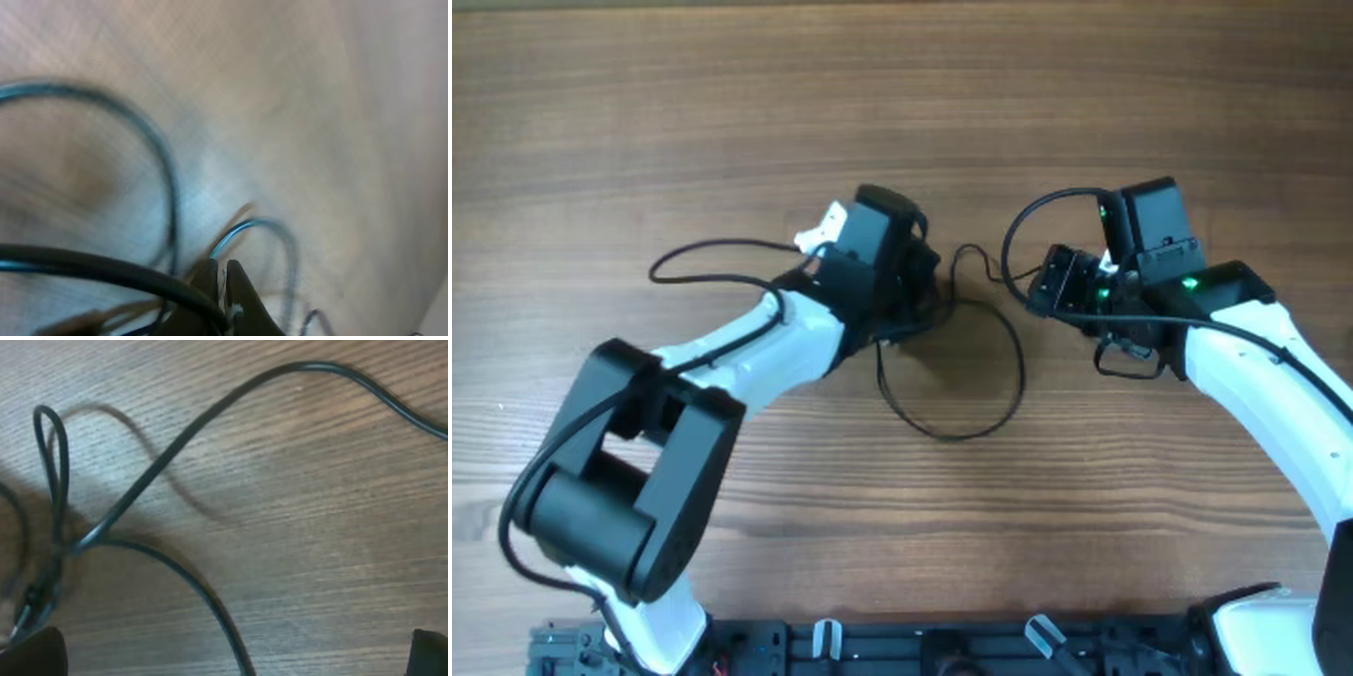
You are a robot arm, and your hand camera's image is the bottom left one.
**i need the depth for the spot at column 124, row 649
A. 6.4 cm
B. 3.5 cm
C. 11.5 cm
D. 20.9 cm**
D

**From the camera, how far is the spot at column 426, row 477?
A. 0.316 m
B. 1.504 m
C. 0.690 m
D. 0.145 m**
D

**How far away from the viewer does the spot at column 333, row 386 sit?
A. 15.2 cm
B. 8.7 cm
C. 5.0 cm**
A

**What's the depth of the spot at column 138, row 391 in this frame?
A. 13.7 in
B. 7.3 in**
B

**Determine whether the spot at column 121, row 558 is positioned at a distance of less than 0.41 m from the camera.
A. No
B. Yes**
B

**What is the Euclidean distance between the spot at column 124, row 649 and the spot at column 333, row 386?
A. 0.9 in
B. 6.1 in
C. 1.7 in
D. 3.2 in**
B

